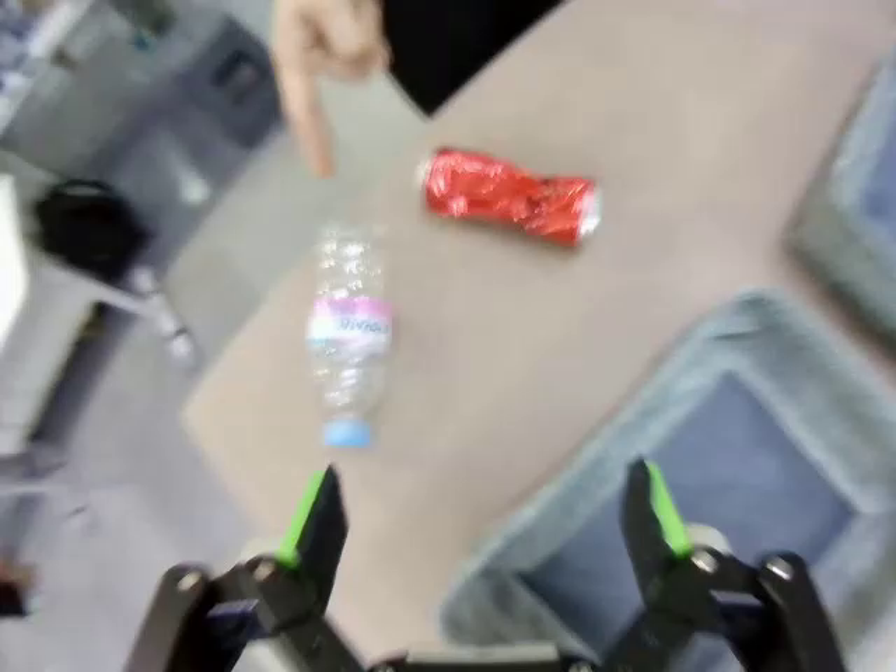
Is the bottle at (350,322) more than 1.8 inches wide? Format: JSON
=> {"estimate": true}
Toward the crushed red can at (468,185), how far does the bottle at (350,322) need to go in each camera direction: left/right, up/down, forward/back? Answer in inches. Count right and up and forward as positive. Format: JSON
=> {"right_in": 3.2, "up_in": 3.8, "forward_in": 0.1}
